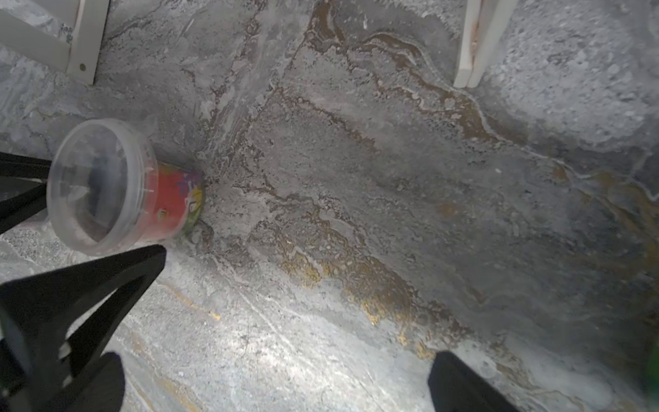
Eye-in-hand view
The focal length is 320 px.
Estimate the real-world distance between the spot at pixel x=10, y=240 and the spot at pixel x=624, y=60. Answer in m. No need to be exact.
0.44m
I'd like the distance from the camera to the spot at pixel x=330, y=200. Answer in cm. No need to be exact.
19cm
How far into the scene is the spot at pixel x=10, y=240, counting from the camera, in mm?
254mm
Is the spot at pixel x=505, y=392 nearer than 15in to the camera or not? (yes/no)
yes
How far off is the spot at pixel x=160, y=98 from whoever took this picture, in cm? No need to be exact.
22cm
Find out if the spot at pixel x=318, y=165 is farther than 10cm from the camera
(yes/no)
yes
